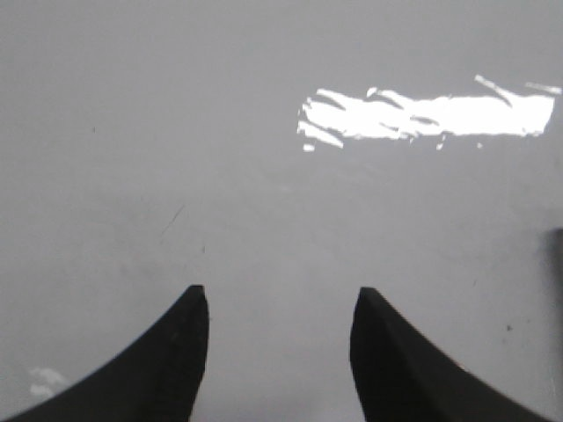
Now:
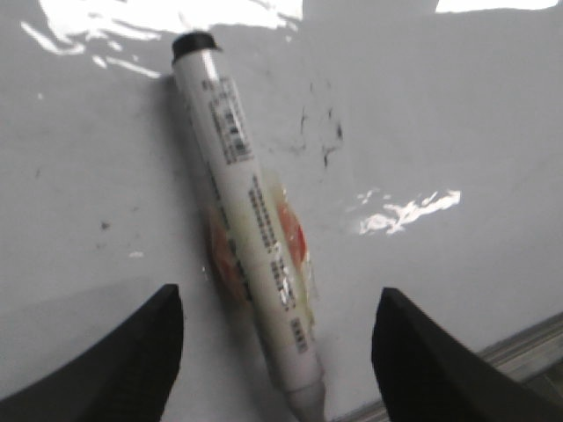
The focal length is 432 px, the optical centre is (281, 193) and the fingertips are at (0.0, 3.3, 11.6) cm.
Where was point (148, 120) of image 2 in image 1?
[542, 258]
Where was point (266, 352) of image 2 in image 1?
out of view
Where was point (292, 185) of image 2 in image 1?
out of view
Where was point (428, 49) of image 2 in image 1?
out of view
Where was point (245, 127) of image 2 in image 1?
out of view
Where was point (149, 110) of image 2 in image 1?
[544, 251]
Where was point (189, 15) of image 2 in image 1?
out of view
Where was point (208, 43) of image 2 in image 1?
out of view
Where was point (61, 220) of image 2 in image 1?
[484, 317]
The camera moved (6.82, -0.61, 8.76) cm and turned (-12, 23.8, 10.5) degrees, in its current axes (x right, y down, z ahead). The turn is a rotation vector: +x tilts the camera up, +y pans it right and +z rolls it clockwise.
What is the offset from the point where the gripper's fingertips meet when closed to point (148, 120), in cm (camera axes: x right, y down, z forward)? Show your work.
In image 1: (542, 258)
Lens distortion: small
With the camera's turn undone = (542, 258) rotated by (12, -23.8, -10.5) degrees = (335, 137)
Disparity in x = 335 - 148 = 187 px
Pixels from centre = 335 - 281 = 54 px
Depth = (focal length × move right - pixels from centre × move ahead) / disparity = (432 × 6.82 - 54 × 8.76) / 187 = (2946.24 - 473.04) / 187 = 2473.2 / 187 = 13.2 cm
Right of the camera = (x - centre x) × depth / focal length = (148 - 281) × 13.2 / 432 = -4.1 cm
Down from the camera = (y - centre y) × depth / focal length = (120 - 193) × 13.2 / 432 = -2.2 cm
Offset = (right, down, depth) - fingertips = (-4.1, -2.2, 13.2) - (0.0, 3.3, 11.6) = (-4.1, -5.5, 1.6) cm
Between the fingers? no
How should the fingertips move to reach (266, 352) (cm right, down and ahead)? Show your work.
In image 1: out of view, so can't triangulate
Depth by eye ≈ 12.8 cm
Right of the camera = (x - centre x) × depth / focal length = (266 - 281) × 12.8 / 432 = -0.4 cm
Down from the camera = (y - centre y) × depth / focal length = (352 - 193) × 12.8 / 432 = 4.7 cm
Offset = (right, down, depth) - fingertips = (-0.4, 4.7, 12.8) - (0.0, 3.3, 11.6) = (-0.4, 1.4, 1.2) cm
Between the fingers? maybe
